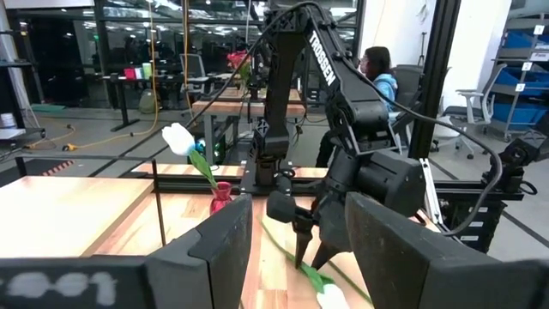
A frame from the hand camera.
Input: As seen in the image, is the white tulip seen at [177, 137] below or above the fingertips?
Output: above
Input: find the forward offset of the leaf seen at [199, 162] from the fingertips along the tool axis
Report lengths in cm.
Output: ~30.3 centimetres
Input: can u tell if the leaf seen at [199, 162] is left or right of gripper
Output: left
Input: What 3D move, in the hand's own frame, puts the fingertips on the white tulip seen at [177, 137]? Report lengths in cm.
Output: 14.9 centimetres to the left, then 5.2 centimetres down, then 27.8 centimetres forward
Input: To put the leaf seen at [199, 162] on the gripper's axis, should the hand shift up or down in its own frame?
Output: down
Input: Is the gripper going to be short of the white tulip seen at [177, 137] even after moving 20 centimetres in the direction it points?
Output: yep
